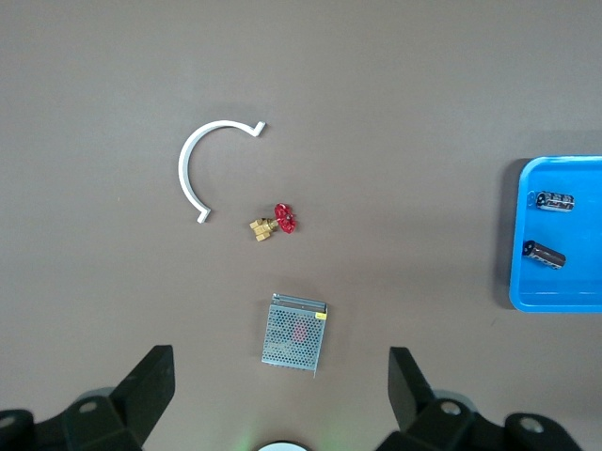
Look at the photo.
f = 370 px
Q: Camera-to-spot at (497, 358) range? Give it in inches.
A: 26.3 inches
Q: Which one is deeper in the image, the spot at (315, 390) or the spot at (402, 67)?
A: The spot at (315, 390)
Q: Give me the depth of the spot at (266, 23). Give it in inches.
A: 22.9 inches
